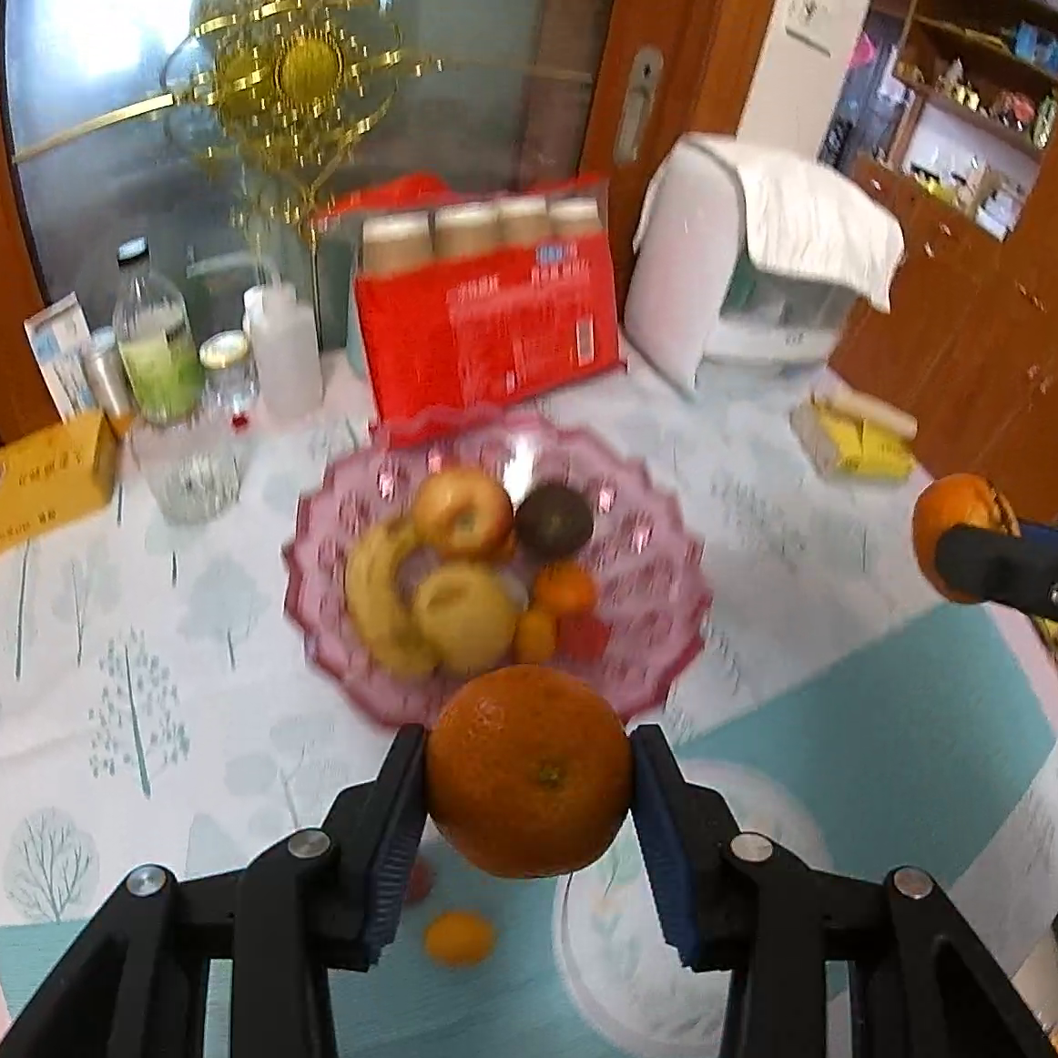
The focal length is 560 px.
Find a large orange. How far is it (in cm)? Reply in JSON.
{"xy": [526, 777], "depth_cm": 9.9}
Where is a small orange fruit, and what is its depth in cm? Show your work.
Pixel: (562, 587)
Edges: (533, 591), (594, 585)
Size in the image = √((594 - 533)² + (591 - 585)²) = 61 px
Real size ≈ 4.2 cm
Depth = focal length · real size / size in the image = 560 · 4.2 / 61 = 38.6 cm
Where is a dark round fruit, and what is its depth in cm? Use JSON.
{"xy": [552, 522], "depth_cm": 35.9}
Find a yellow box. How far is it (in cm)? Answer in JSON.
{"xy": [46, 481], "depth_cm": 36.1}
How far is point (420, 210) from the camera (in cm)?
37.4
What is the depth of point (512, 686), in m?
0.110
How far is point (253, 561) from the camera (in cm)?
40.3
